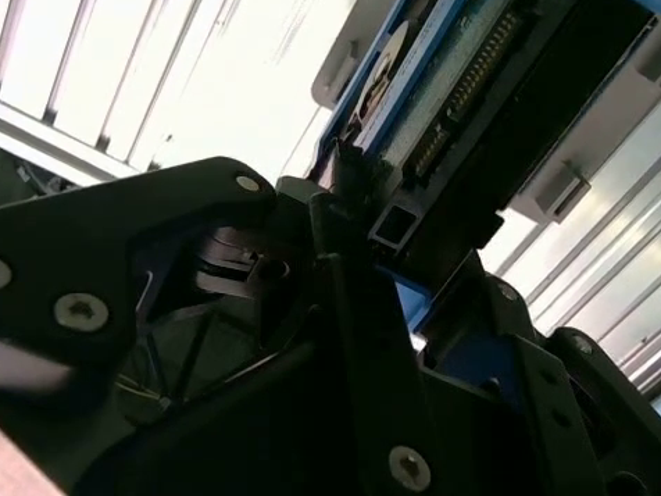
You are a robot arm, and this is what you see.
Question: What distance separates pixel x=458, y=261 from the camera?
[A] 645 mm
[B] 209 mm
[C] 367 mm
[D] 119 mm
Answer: [D]

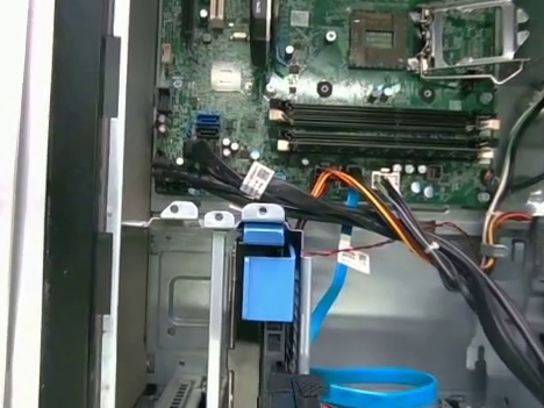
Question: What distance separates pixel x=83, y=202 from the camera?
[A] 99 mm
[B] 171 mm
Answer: [B]

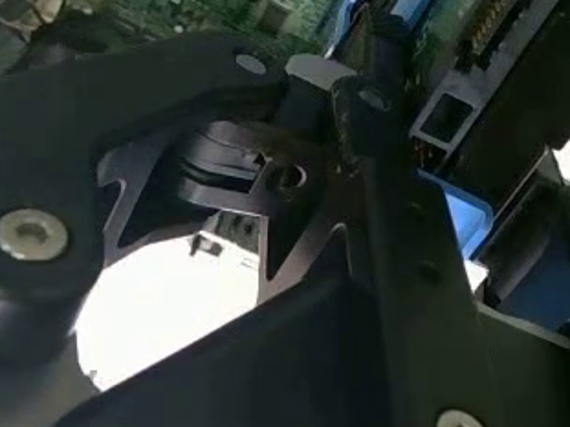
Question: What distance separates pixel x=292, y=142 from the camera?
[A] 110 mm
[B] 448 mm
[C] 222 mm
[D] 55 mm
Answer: [A]

